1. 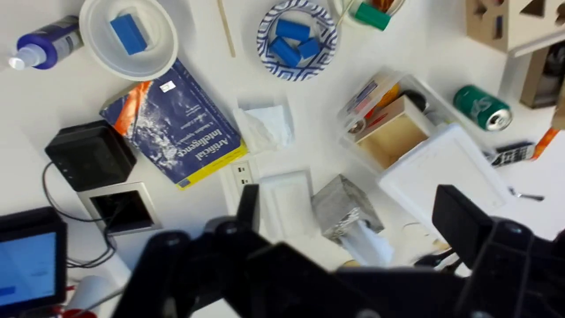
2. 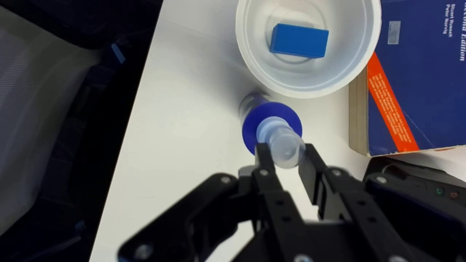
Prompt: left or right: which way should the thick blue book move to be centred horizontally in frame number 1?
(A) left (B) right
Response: (B)

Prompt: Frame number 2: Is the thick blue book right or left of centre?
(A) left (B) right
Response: (B)

